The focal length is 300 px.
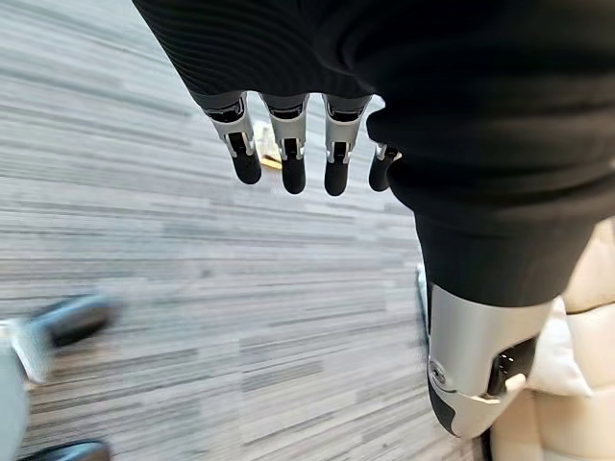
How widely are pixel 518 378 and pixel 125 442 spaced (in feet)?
2.207

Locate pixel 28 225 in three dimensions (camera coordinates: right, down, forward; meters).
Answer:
(-0.483, -0.037, 0.512)

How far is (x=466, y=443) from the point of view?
103.3cm

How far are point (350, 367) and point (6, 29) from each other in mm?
1036

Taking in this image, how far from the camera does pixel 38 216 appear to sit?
0.521 metres

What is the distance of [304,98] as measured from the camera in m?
0.121

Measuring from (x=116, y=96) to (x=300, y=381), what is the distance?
2.465 feet

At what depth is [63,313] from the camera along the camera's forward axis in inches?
19.17

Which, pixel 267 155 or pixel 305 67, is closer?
pixel 305 67

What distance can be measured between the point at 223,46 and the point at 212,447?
28.34 inches

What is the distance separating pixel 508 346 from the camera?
0.202 ft

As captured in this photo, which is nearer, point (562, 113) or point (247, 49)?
point (562, 113)

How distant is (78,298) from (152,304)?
116 millimetres

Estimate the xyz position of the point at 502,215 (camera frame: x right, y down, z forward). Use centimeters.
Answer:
(3.1, -0.5, 5.0)

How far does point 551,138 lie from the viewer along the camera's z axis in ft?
0.147

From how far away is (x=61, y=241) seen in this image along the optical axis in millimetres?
531

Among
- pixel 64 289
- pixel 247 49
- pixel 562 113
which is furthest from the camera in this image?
pixel 64 289

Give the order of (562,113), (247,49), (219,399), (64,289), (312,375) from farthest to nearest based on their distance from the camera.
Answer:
1. (312,375)
2. (219,399)
3. (64,289)
4. (247,49)
5. (562,113)

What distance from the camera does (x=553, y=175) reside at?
47 mm

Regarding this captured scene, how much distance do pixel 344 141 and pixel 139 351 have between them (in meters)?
0.591

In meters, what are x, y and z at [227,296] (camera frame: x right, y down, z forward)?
(-0.193, 0.111, 0.674)

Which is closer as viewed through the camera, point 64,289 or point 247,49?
point 247,49

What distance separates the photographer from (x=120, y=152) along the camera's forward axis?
609 millimetres
